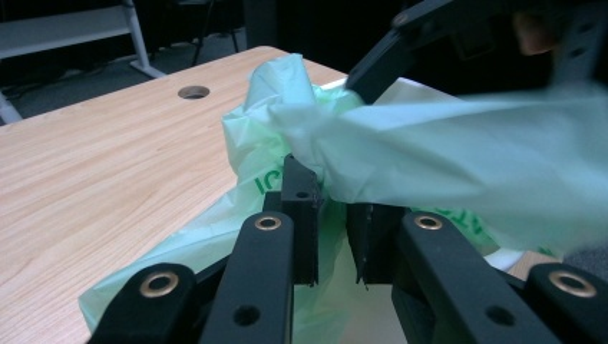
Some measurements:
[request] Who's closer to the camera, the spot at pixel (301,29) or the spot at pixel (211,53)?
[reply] The spot at pixel (301,29).
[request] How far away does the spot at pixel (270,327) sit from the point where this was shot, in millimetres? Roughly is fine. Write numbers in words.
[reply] Forty-seven millimetres.
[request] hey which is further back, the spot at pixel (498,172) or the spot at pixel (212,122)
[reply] The spot at pixel (212,122).
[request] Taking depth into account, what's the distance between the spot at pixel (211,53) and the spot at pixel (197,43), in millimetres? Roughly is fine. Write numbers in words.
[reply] One hundred twenty-three millimetres.
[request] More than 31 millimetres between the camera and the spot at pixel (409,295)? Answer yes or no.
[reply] Yes.
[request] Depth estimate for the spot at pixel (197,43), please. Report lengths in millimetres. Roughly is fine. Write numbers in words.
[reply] Two thousand two hundred sixty-nine millimetres.
